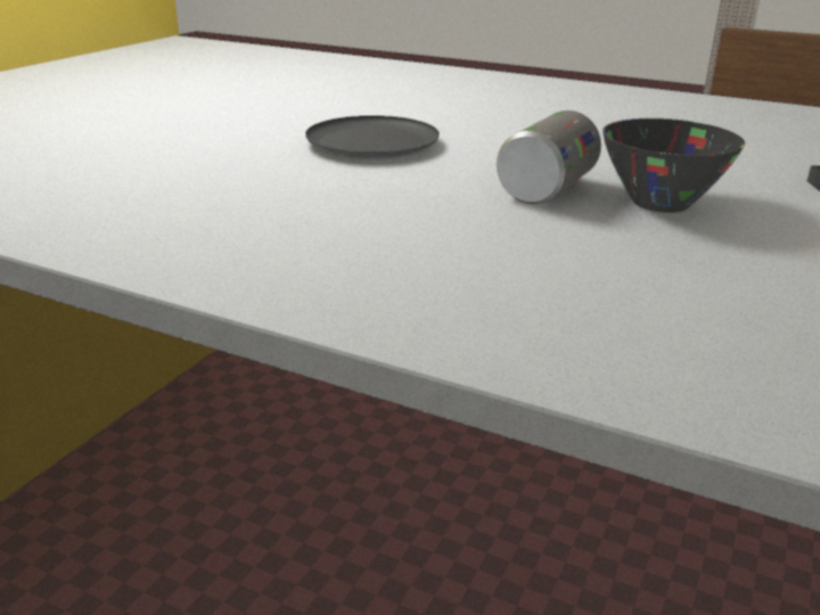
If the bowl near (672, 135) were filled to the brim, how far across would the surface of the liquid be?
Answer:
130 mm.
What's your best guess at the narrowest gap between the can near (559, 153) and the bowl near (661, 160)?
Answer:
17 mm.
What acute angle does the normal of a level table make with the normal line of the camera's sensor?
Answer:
62 deg.
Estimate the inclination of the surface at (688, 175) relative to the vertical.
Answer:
27 deg.
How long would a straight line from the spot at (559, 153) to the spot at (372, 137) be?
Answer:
308 mm.
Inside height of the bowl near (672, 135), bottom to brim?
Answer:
65 mm.
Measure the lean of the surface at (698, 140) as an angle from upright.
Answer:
25 deg.
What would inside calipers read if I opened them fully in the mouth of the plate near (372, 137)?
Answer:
163 mm.
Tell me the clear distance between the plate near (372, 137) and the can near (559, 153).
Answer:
128 mm.
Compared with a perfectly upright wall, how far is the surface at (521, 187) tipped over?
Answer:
0 deg.
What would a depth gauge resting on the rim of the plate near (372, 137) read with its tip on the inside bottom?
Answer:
12 mm.
